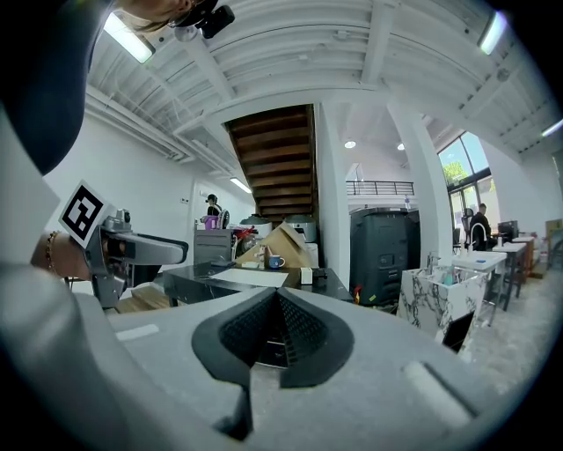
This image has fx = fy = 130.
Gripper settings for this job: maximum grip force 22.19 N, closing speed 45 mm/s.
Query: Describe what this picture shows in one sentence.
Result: A wide fisheye view from a gripper shows a bright, white-walled workspace with a dark table, a wooden staircase overhead, a large dark cabinet-like box, and people in the background.
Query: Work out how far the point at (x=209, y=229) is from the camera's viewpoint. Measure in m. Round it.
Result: 1.3 metres.
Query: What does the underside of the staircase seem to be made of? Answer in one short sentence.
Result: It seems to be made of wood.
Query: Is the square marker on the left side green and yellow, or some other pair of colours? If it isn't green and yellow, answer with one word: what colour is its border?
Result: White
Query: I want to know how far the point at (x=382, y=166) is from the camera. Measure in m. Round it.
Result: 5.0 metres.
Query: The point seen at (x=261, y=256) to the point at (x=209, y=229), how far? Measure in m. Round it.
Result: 0.7 metres.
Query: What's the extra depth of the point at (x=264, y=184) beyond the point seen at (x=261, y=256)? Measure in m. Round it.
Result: 1.5 metres.
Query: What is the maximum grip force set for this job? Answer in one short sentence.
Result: The maximum grip force is 22.19 N.
